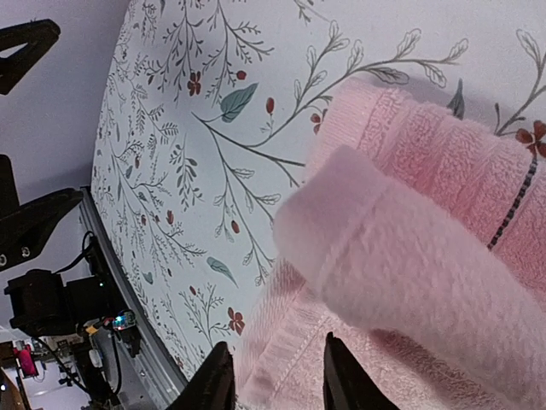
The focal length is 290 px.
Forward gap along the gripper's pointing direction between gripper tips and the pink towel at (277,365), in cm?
1.8cm.

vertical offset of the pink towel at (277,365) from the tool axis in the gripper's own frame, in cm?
Down 3.7cm.

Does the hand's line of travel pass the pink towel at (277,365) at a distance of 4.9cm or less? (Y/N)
Y.

